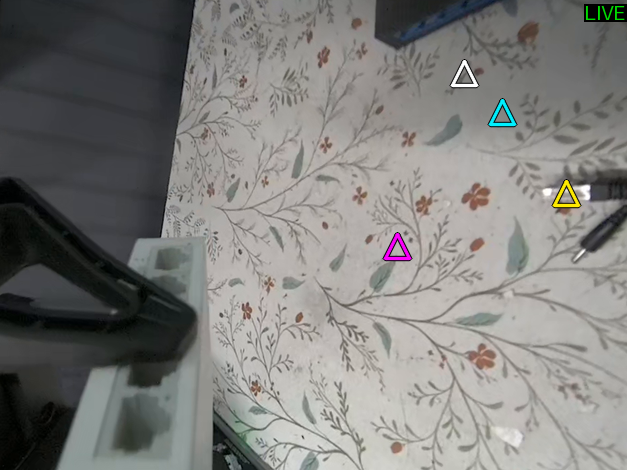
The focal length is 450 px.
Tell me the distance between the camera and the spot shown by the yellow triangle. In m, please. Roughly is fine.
0.30m.
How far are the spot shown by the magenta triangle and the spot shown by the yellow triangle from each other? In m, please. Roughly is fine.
0.11m.
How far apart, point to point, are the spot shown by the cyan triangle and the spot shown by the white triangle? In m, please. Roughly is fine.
0.04m.
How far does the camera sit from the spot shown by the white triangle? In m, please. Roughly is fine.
0.35m.
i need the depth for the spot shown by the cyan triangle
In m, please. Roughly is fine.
0.34m.
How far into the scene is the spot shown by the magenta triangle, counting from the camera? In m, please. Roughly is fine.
0.38m.
